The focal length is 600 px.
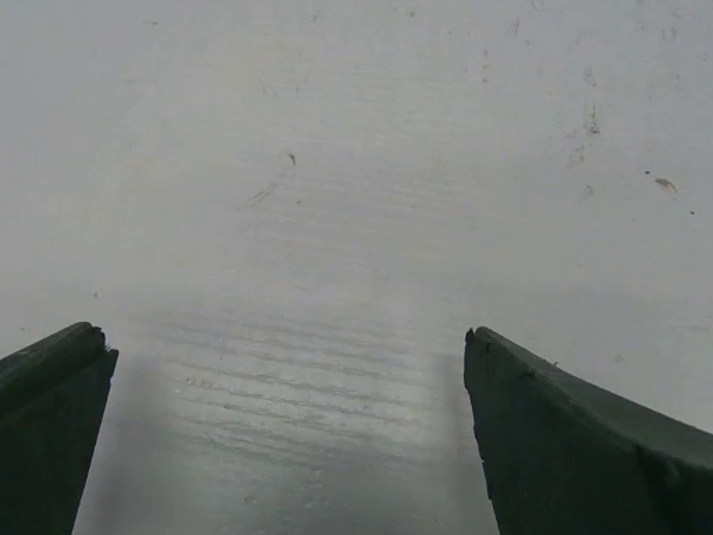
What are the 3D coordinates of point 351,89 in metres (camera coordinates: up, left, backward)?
(0.060, 0.002, -0.205)

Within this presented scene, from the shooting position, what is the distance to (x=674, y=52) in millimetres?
213

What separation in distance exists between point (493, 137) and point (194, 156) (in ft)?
0.322

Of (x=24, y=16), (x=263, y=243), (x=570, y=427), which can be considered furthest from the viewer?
(x=24, y=16)

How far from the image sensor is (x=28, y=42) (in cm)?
20.8

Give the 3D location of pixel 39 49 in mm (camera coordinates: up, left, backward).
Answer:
(79, 114, -207)

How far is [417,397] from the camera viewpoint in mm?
173

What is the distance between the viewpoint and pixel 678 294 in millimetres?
186

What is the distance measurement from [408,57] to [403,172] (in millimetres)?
44

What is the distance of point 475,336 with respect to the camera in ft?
0.480

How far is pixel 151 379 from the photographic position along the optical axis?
0.171 m

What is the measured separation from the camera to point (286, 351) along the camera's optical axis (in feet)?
0.576

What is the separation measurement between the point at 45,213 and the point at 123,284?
0.123 ft

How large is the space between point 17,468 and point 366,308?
105mm

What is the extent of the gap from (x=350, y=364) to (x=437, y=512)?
0.150 ft

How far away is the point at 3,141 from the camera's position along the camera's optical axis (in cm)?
19.5

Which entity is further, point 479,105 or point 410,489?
point 479,105

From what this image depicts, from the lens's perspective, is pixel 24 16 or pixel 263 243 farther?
pixel 24 16

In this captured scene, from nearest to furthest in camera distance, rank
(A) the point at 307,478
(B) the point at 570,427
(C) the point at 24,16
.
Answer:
(B) the point at 570,427 < (A) the point at 307,478 < (C) the point at 24,16

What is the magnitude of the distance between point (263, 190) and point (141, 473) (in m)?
0.092

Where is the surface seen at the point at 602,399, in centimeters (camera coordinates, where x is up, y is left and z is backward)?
(-2.1, -3.9, -10.0)

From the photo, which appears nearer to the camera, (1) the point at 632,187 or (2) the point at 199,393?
(2) the point at 199,393

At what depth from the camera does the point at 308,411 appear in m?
0.170
